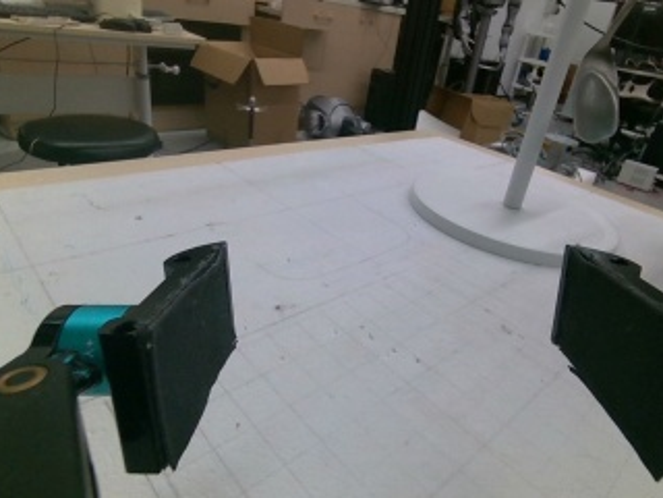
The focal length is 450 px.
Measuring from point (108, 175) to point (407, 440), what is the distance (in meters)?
0.359

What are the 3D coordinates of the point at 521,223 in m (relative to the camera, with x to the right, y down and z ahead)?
(0.179, -0.025, 0.417)

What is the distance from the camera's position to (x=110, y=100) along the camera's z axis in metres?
1.869

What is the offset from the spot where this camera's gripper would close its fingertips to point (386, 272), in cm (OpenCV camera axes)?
(2.6, 1.0, 21.5)

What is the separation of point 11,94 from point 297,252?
6.001ft

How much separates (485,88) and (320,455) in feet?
13.392

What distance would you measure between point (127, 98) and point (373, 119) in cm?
186.9

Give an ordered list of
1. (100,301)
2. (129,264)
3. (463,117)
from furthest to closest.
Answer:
(463,117)
(129,264)
(100,301)

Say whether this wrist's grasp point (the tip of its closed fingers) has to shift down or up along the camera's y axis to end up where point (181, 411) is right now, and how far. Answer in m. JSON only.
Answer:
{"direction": "down", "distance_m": 0.019}

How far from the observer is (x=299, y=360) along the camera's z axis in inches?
9.46

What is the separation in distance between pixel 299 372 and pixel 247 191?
23.8cm

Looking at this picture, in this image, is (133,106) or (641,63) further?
(641,63)

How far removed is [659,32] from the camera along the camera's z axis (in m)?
3.078

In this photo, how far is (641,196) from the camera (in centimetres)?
277.0

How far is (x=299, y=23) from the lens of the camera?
267.2 cm

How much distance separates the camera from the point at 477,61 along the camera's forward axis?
3.448 m

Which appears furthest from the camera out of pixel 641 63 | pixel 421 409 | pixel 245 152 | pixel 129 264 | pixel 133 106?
pixel 641 63

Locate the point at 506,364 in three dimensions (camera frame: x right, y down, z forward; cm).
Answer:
(10.1, 6.6, 25.5)

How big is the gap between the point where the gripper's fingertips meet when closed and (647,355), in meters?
0.057

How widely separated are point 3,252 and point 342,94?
3183 mm

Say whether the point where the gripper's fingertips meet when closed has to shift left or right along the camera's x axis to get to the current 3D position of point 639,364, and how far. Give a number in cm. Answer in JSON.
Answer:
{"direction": "right", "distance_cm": 3.7}

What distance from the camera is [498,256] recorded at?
1.228 feet

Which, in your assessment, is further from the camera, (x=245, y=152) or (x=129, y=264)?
(x=245, y=152)

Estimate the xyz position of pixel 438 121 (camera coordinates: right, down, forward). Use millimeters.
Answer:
(669, -796, 2781)

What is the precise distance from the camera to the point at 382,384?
0.231 m

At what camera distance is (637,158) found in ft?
10.136

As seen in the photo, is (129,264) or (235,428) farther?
(129,264)
